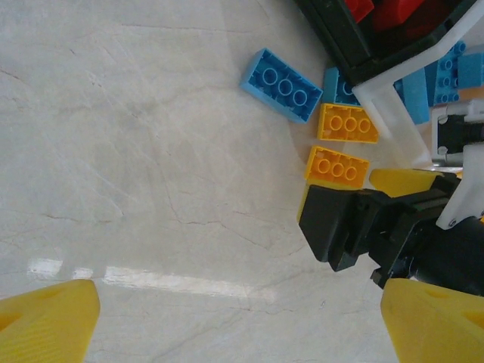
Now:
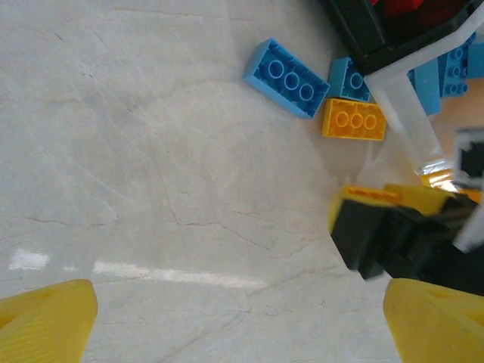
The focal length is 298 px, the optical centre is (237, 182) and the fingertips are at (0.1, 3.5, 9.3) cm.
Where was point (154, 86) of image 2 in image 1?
[157, 94]
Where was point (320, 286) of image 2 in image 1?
[319, 287]
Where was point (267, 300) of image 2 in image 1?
[267, 299]
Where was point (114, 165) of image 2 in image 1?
[120, 166]
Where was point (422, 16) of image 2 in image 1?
[406, 30]
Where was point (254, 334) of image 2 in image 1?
[254, 332]
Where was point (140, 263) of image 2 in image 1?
[144, 259]
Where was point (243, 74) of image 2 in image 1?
[240, 82]
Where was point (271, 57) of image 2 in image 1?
[265, 65]
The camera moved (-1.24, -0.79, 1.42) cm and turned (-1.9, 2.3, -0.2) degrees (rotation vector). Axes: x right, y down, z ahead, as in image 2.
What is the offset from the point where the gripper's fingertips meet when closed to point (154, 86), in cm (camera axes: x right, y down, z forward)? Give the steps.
Match in image 1: (157, 94)
Lens distortion: small
With the camera's turn undone = (157, 94) rotated by (1.9, -2.3, 0.2) degrees = (143, 82)
Parallax in x = 143 - 154 = -11 px
Pixels from centre = 143 - 237 = -94 px
Depth = (focal length * move right - pixels from centre * move ahead) / parallax = (298 * (-1.24) - (-94) * 1.42) / (-11) = (-369.52 - (-133.48)) / (-11) = -236.04 / (-11) = 21.5 cm
Right of the camera = (x - centre x) * depth / focal length = (154 - 237) * 21.5 / 298 = -6.0 cm
Down from the camera = (y - centre y) * depth / focal length = (86 - 182) * 21.5 / 298 = -6.9 cm
Offset = (right, down, depth) - fingertips = (-6.0, -6.9, 21.5) - (0.1, 3.5, 9.3) = (-6.1, -10.4, 12.2) cm
Between the fingers? no
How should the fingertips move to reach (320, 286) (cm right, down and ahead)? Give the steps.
Match in image 1: (319, 287)
Lens distortion: small
With the camera's turn undone = (319, 287) rotated by (1.9, -2.3, 0.2) degrees = (305, 275)
Parallax in x = 305 - 320 = -15 px
Pixels from centre = 305 - 237 = 68 px
Depth = (focal length * move right - pixels from centre * move ahead) / parallax = (298 * (-1.24) - 68 * 1.42) / (-15) = (-369.52 - 96.56) / (-15) = -466.08 / (-15) = 31.1 cm
Right of the camera: about 8.7 cm
Down from the camera: about 11.0 cm
Offset = (right, down, depth) - fingertips = (8.7, 11.0, 31.1) - (0.1, 3.5, 9.3) = (8.6, 7.5, 21.8) cm
Between the fingers? no
